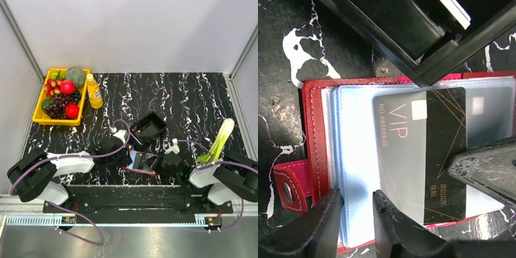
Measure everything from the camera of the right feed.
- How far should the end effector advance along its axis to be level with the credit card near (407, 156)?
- Estimated 2.1 centimeters.
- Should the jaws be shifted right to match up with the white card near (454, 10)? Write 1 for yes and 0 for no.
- 1
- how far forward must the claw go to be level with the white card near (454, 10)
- About 2.0 centimeters along the axis.
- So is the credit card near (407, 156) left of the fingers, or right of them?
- Pretty sure it's right.
